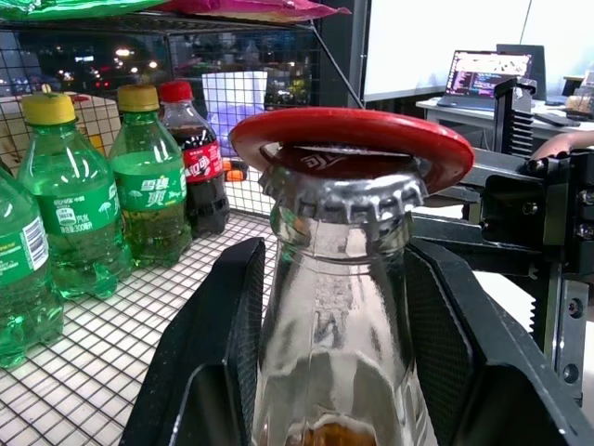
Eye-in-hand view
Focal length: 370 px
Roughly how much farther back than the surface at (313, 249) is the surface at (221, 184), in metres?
Approximately 0.314 meters.

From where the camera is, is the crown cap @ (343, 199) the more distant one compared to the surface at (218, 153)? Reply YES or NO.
NO.

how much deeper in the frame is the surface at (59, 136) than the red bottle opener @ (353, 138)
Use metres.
Approximately 0.186 meters.

